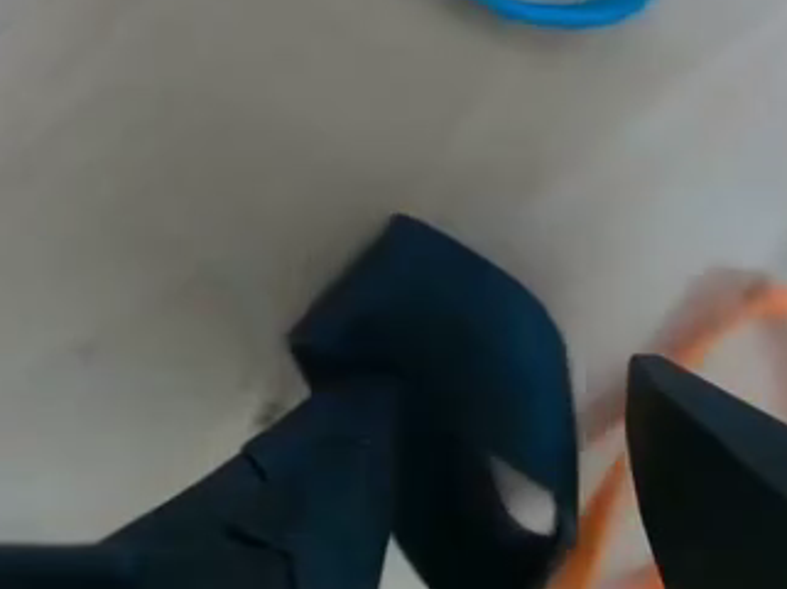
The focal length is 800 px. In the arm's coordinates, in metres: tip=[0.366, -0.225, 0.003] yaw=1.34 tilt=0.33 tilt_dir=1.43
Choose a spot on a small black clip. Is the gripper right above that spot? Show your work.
Small black clip: pixel (459, 406)
Spot straight below the gripper: (509, 391)
Offset right in the picture: about -0.008 m
Offset up in the picture: about 0.001 m
Picture right, in the arm's axes = (cos(yaw), sin(yaw)) = (cos(1.34), sin(1.34)) = (0.229, 0.973)
Picture up, in the arm's axes = (-sin(yaw), cos(yaw)) = (-0.973, 0.229)
Move = offset right * picture right + offset up * picture up = -0.008 * (0.229, 0.973) + 0.001 * (-0.973, 0.229) = (-0.003, -0.008) m
Goal = tip + move = (0.366, -0.225) + (-0.003, -0.008) = (0.363, -0.233) m
Distance to move = sqrt((-0.003)^2 + (-0.008)^2) = 0.009 m
Lined up (within 0.02 m)? 0.009 < 0.02, so yes
